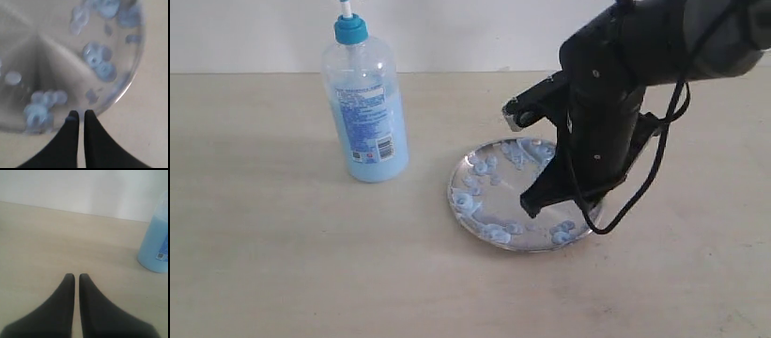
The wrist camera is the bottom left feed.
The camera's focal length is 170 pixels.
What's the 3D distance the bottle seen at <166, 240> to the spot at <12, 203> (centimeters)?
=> 55.1 cm.
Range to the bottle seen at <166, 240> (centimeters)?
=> 37.0 cm.
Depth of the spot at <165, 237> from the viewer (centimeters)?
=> 36.8 cm.
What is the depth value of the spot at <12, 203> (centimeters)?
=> 64.7 cm.
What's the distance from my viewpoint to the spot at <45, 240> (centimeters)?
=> 47.7 cm.
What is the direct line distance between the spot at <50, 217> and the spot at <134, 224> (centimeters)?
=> 30.7 cm.
